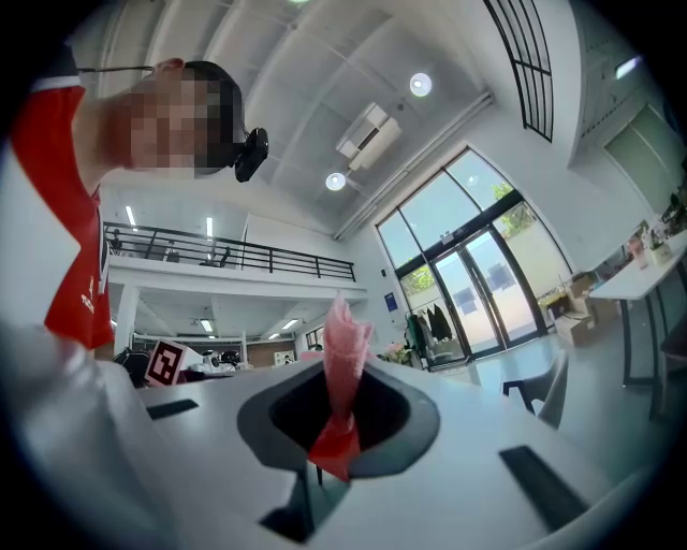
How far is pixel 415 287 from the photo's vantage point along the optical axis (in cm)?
381.7

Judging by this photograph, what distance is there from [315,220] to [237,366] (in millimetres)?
4526

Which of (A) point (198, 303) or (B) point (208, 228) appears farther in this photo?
(B) point (208, 228)

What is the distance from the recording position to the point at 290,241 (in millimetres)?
4241

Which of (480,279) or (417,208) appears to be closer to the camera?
(480,279)

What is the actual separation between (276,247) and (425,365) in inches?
178.88

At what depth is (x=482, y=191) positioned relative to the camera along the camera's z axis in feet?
8.97

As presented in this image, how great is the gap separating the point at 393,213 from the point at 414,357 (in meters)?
3.95

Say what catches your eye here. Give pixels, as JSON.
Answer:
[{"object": "pink cloth", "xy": [344, 364]}]

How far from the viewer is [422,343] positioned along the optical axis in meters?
3.13

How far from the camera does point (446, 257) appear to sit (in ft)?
11.03

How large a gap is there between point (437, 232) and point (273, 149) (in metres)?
4.76

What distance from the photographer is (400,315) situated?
3.73 meters

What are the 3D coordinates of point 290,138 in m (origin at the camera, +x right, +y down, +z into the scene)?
(-1.448, -3.515, 3.289)

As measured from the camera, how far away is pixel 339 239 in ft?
17.86

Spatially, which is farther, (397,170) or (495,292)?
(397,170)

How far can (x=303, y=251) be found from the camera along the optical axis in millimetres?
4291

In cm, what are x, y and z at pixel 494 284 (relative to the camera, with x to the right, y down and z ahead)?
(289.8, 18.2, 251.9)
